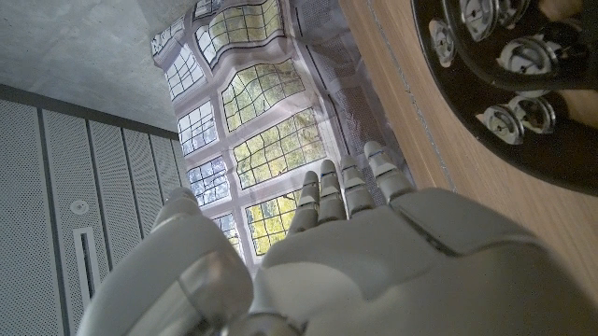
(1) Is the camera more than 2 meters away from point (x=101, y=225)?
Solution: nope
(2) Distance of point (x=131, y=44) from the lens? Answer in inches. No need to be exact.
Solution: Around 42 inches.
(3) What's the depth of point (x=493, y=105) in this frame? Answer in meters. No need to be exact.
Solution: Maybe 0.16 meters.
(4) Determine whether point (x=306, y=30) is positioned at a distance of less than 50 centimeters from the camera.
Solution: nope
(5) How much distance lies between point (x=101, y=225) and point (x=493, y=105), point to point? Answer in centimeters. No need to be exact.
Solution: About 163 centimeters apart.
